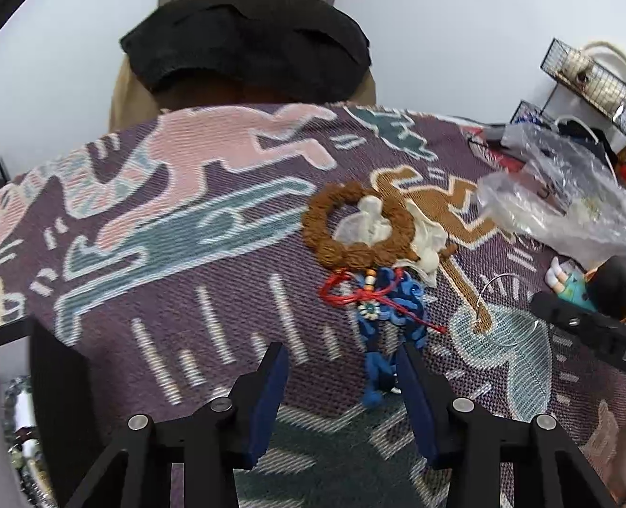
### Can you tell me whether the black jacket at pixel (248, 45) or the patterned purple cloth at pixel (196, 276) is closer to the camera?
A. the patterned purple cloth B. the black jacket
A

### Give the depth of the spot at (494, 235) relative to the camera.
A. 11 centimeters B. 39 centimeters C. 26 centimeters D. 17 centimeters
C

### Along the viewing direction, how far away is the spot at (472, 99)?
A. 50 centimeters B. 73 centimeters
B

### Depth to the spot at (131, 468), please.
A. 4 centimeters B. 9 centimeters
A

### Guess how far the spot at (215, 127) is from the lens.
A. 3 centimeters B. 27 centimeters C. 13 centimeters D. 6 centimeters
B

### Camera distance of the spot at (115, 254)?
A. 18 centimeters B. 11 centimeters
A

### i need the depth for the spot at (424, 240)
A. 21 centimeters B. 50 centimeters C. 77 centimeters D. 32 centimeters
A

